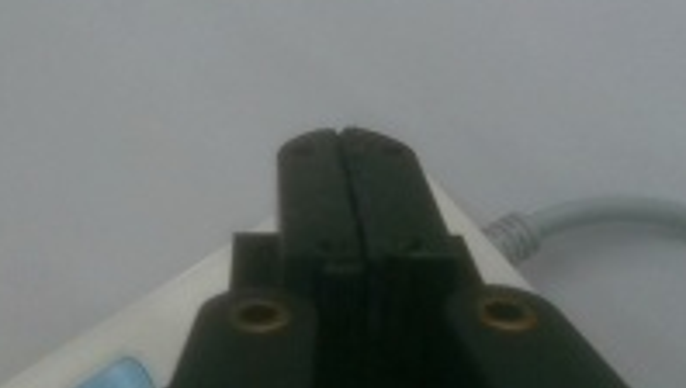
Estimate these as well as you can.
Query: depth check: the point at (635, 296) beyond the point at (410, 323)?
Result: Yes.
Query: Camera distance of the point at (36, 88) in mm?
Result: 229
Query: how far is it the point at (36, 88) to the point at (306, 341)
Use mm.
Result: 190
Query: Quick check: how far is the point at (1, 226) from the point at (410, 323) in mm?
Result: 160
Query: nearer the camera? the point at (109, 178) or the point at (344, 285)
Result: point at (344, 285)
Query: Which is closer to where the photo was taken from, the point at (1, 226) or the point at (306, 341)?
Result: point at (306, 341)
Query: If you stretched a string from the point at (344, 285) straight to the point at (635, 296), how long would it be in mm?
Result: 156
